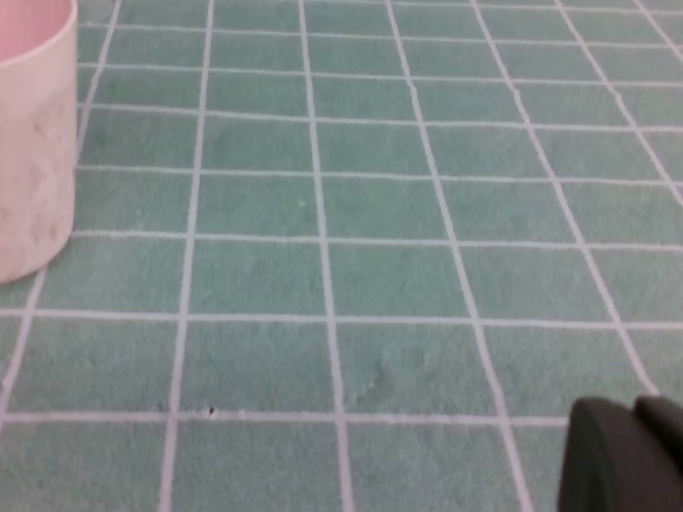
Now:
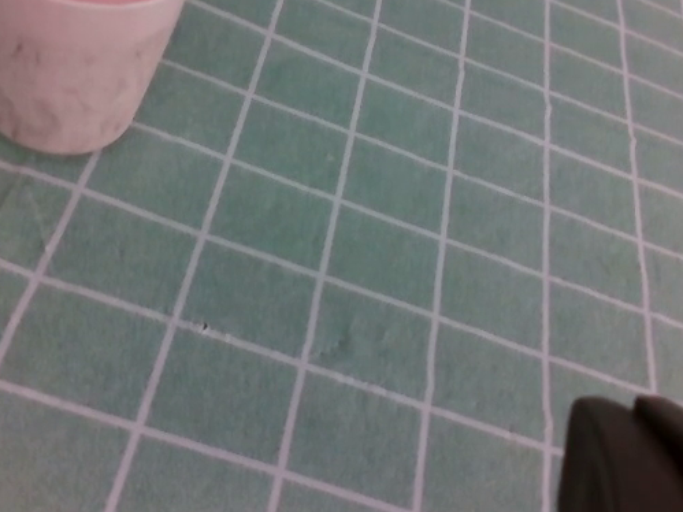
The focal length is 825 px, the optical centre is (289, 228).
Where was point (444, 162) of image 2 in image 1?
[426, 172]
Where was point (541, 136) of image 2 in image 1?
[519, 120]
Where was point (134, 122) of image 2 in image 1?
[77, 230]
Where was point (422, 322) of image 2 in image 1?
[462, 331]
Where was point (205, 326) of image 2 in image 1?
[212, 410]
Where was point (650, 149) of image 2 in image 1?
[639, 99]
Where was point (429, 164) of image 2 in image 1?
[410, 179]
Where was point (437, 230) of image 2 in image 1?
[444, 236]
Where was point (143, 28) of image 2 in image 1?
[27, 91]
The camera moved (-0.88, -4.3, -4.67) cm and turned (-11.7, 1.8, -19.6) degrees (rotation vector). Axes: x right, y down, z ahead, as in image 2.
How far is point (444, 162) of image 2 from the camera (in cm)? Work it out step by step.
Same point in image 1: (426, 172)
Lens distortion: small
With the camera's turn undone = (426, 172) rotated by (11.7, -1.8, 19.6) degrees = (444, 49)
Shift in y = 49 - 162 = -113 px
Pixels from centre = 49 - 228 = -179 px
Depth = (focal length · move down - pixels from centre · move ahead) / shift = (825 · (-4.3) - (-179) · (-4.67)) / (-113) = (-3547.5 - 835.93) / (-113) = -4383.43 / (-113) = 38.8 cm
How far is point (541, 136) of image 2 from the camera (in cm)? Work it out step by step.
Same point in image 1: (519, 120)
Lens distortion: small
With the camera's turn undone = (519, 120) rotated by (11.7, -1.8, 19.6) degrees = (553, 30)
Shift in y = 30 - 136 = -106 px
Pixels from centre = 30 - 228 = -198 px
Depth = (focal length · move down - pixels from centre · move ahead) / shift = (825 · (-4.3) - (-198) · (-4.67)) / (-106) = (-3547.5 - 924.66) / (-106) = -4472.16 / (-106) = 42.2 cm
